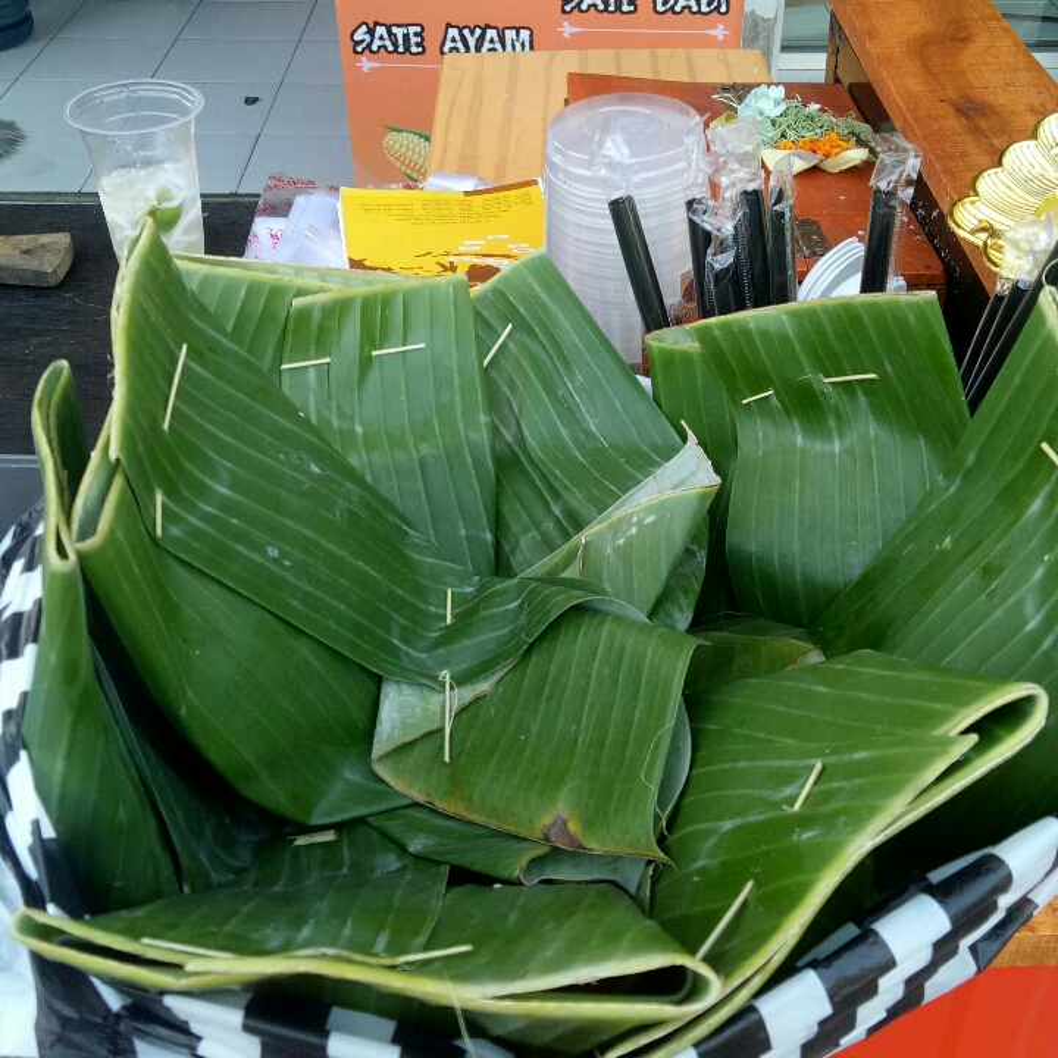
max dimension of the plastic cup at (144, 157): 127 mm
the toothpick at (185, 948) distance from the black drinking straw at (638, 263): 425 mm
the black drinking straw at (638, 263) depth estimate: 786 mm
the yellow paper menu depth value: 1037 mm
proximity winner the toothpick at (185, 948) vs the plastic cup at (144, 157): the toothpick
